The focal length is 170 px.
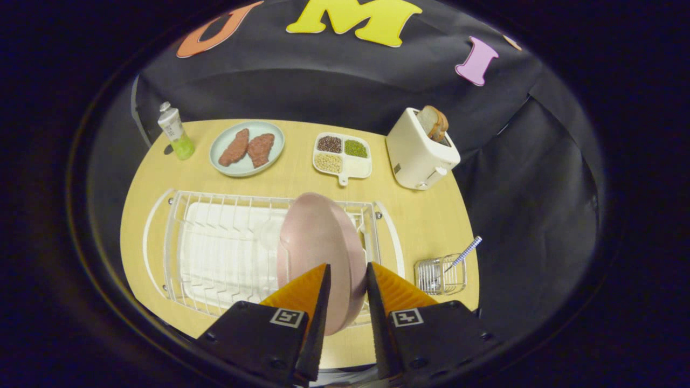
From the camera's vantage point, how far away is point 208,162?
0.347 metres

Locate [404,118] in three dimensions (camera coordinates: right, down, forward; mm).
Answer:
(162, -273, 447)

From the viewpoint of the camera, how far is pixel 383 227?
409 mm

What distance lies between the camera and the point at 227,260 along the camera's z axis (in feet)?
0.826

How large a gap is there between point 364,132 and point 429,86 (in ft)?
1.105

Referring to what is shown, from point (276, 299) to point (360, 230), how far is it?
0.302m

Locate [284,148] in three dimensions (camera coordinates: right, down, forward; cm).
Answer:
(-18.1, -15.8, 43.9)

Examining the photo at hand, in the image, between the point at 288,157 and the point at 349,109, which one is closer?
the point at 288,157

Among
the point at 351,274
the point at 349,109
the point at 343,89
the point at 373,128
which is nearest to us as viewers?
the point at 351,274

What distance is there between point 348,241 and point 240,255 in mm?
266

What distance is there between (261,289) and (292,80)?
0.640 m

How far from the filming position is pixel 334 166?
0.440 metres

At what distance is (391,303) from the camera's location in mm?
82

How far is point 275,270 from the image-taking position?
0.914 feet

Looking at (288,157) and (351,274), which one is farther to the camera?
(288,157)

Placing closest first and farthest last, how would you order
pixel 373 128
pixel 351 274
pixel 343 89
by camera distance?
pixel 351 274 → pixel 343 89 → pixel 373 128

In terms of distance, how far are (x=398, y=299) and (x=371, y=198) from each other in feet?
1.190

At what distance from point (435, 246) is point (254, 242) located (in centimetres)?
45.1

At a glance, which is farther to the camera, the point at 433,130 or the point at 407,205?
the point at 407,205

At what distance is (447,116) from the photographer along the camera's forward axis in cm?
58.2

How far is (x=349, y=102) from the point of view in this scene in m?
0.523

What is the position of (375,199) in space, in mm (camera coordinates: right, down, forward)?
(67, 4, 443)

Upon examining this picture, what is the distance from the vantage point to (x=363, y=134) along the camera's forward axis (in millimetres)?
565
